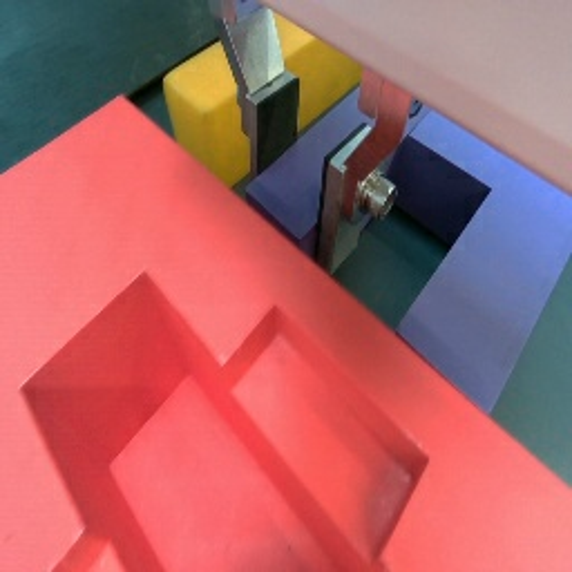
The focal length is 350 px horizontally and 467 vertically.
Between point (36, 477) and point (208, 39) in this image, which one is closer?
point (36, 477)

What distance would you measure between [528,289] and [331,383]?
2.99 inches

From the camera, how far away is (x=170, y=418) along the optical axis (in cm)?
12.2

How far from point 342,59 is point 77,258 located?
173 mm

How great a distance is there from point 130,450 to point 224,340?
0.203 ft

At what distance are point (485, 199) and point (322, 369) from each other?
0.092m

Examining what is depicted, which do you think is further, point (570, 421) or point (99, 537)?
point (570, 421)

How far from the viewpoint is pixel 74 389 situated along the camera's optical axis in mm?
91

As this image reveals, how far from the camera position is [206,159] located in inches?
6.82

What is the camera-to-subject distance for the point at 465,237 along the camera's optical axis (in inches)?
4.78

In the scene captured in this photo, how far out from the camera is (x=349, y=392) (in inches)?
3.05

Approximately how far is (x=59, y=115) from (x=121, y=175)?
0.129 metres

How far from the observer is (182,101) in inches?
6.51

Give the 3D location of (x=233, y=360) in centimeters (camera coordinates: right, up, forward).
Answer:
(-1.0, -1.2, 8.0)

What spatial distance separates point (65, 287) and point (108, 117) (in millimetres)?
58

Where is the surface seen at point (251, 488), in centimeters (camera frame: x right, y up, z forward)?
(-0.9, -4.7, 11.0)

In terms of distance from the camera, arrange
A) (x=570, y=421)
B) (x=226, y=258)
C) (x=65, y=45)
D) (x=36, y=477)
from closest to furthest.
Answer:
(x=36, y=477), (x=226, y=258), (x=570, y=421), (x=65, y=45)

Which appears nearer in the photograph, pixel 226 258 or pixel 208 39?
pixel 226 258

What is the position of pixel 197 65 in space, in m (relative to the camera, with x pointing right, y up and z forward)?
(-0.040, 0.083, 0.173)

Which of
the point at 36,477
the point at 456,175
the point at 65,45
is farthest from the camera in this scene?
the point at 65,45

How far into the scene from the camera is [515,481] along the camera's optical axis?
0.063 meters

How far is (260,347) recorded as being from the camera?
0.088m

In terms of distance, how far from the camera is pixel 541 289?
0.369 feet
